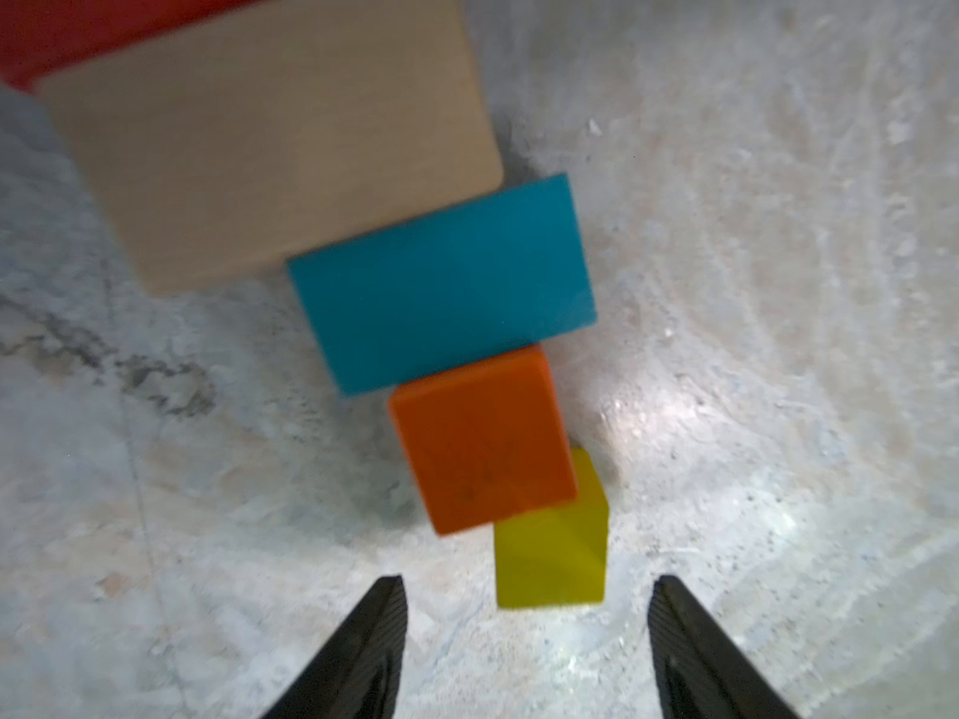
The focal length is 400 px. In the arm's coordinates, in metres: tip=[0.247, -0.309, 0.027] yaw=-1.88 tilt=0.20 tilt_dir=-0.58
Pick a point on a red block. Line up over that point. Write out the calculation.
Red block: at (69, 41)
Spot straight below the gripper: (520, 534)
Error right in the image ≈ -0.066 m
Error up in the image ≈ 0.101 m
Image right, in the arm's axes = (cos(yaw), sin(yaw)) = (cos(-1.88), sin(-1.88)) = (-0.304, -0.953)
Image up, in the arm's axes = (-sin(yaw), cos(yaw)) = (0.953, -0.304)
Move = error right × image right + error up × image up = -0.066 × (-0.304, -0.953) + 0.101 × (0.953, -0.304) = (0.116, 0.032) m
New position = tip + move = (0.247, -0.309) + (0.116, 0.032) = (0.363, -0.277) m
Length of the move = √(0.116² + 0.032²) = 0.120 m
Lined up before the move (within 0.02 m)? 0.120 ≥ 0.02, so no
